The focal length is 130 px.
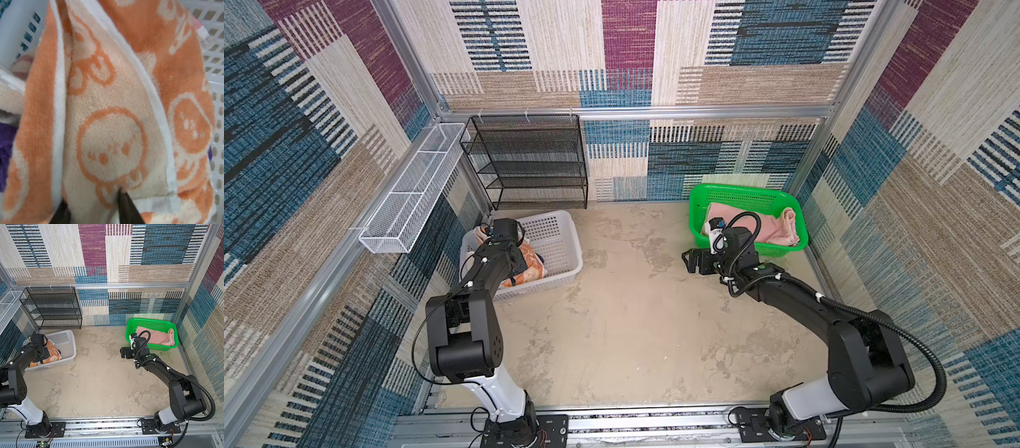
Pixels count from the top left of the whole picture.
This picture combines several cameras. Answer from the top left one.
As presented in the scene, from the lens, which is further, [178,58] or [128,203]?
[178,58]

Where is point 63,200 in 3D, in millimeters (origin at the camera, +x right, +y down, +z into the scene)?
(-27, 45, 70)

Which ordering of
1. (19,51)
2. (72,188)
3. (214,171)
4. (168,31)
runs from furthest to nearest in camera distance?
(214,171), (19,51), (168,31), (72,188)

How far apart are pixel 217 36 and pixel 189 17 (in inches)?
1.84

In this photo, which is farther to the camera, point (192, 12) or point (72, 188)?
point (192, 12)

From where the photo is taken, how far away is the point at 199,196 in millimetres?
127

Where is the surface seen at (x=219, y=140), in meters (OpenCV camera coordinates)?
(0.130, 0.032, 0.178)

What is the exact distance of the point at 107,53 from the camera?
0.255ft

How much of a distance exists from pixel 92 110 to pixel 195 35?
0.372ft

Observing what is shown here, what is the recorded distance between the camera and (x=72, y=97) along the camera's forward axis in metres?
0.073

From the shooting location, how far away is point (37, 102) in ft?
0.207

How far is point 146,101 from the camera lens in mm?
84

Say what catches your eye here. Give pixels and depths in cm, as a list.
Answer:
- orange towel [110,126]: 7.7 cm

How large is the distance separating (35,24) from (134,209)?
0.545ft

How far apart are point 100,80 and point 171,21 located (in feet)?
0.211

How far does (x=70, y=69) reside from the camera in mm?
75

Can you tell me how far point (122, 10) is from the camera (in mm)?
75

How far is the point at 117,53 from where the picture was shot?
7.8 cm
